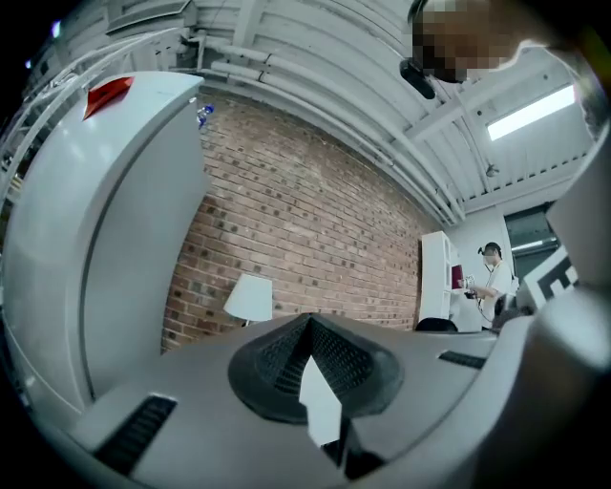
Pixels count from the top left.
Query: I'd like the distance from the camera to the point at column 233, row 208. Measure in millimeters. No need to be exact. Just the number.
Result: 748
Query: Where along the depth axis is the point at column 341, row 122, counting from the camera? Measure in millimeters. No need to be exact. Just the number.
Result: 1052
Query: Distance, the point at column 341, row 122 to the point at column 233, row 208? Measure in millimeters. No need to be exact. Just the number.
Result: 1166
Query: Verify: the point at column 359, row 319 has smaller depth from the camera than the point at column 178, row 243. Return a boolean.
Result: false
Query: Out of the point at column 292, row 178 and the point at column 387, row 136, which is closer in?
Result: point at column 292, row 178
